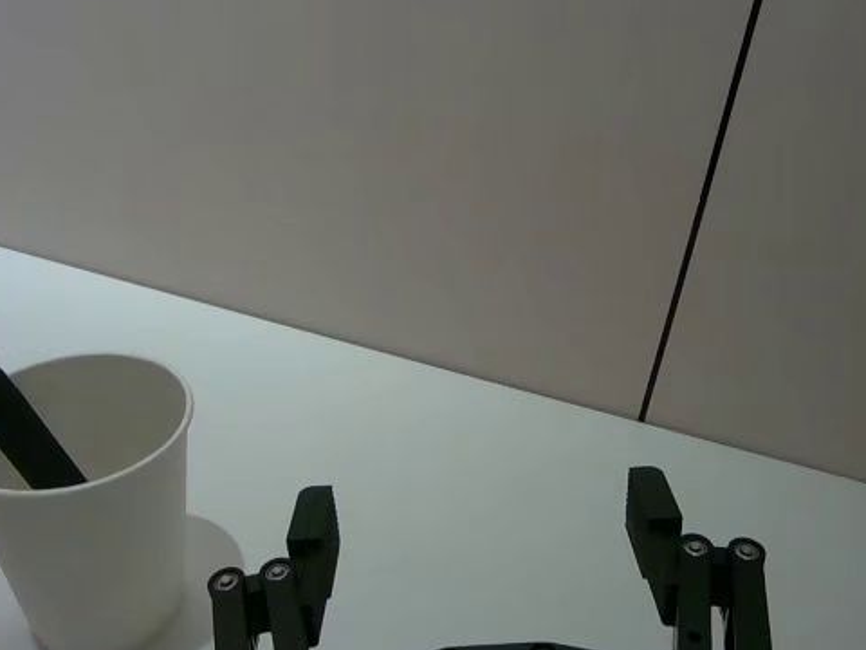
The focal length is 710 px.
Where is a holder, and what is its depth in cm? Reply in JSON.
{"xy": [71, 528], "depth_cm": 25.4}
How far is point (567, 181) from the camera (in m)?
0.437
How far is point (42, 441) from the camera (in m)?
0.286
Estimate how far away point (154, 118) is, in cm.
51.2
